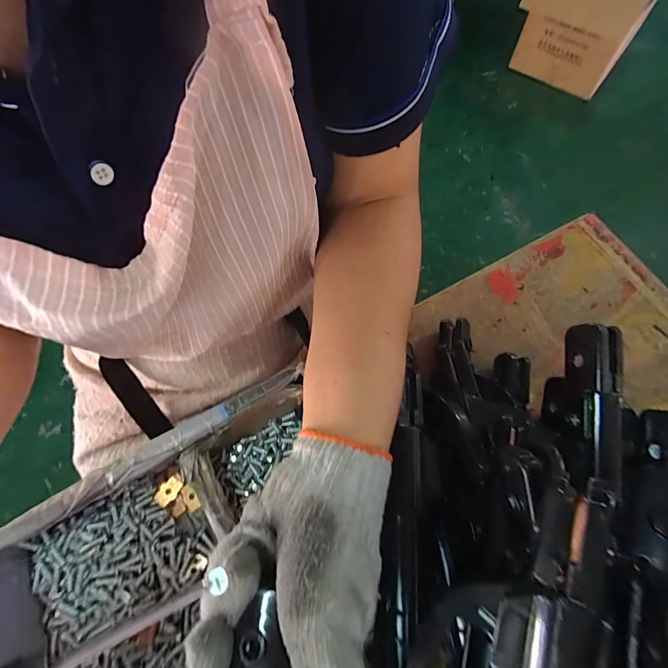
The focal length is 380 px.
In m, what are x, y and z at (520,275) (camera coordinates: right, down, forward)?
(0.175, -0.055, 0.352)

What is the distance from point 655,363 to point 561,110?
1.562 meters

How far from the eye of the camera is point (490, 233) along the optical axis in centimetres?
127.5

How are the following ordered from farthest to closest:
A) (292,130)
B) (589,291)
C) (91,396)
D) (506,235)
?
1. (506,235)
2. (91,396)
3. (589,291)
4. (292,130)

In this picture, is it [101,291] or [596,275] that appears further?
[596,275]

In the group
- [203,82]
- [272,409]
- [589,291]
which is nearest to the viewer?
[203,82]

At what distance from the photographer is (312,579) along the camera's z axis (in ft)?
0.517

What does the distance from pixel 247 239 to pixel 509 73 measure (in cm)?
175.7

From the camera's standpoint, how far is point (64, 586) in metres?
0.265

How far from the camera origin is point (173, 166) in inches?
6.48

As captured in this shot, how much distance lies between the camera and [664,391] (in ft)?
1.020

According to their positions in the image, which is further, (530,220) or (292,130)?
(530,220)

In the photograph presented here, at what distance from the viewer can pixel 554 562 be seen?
0.140 m

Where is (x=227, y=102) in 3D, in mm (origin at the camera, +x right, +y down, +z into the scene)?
(-49, -106, 174)

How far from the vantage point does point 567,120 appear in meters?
1.456

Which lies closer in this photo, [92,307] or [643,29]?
[92,307]

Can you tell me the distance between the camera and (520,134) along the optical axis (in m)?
1.427

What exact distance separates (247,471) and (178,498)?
0.185 feet

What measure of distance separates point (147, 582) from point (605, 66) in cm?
196.6

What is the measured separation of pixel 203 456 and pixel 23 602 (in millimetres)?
148

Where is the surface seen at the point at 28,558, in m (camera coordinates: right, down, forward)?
(-0.217, 0.159, 0.273)

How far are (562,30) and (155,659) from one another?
1.916 m

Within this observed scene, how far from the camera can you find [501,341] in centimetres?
33.3
